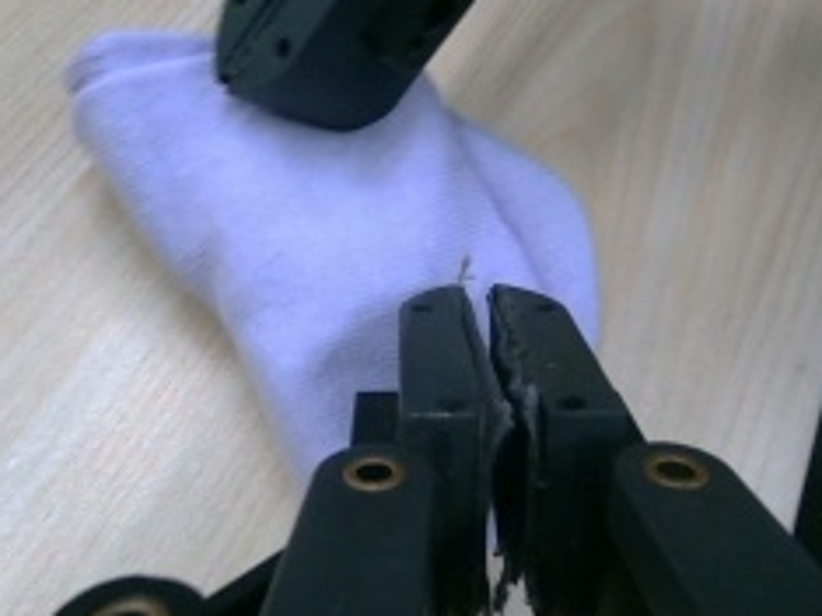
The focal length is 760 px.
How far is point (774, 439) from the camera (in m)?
0.139
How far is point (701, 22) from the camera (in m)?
0.188
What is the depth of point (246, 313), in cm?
10.7
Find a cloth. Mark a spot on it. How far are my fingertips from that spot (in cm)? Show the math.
Where the fingertips would meet: at (481, 348), depth: about 11.4 cm
Cloth: at (309, 222), depth: about 11.6 cm
Forward = object depth - fingertip depth = 11.6 - 11.4 = 0.2 cm
Right of the fingertips: about -2.6 cm
Down from the fingertips: about -1.9 cm
Straight-line distance = sqrt(forward^2 + right^2 + down^2) = sqrt(0.2^2 + (-2.6)^2 + (-1.9)^2) = 3.2 cm
